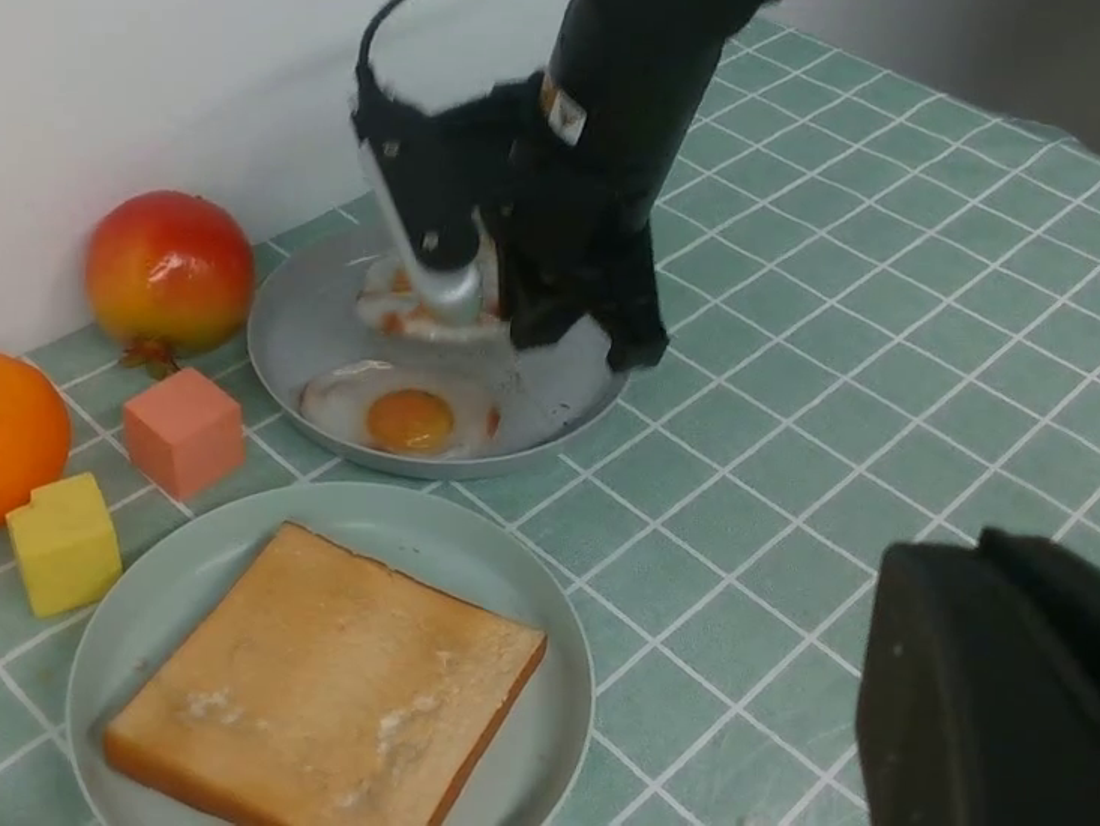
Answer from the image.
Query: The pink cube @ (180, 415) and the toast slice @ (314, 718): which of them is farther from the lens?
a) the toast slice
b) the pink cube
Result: b
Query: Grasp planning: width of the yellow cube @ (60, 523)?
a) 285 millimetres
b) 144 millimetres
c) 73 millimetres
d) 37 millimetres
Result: d
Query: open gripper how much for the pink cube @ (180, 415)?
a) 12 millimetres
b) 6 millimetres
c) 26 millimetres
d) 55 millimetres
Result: d
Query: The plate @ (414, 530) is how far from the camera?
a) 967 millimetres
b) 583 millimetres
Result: b
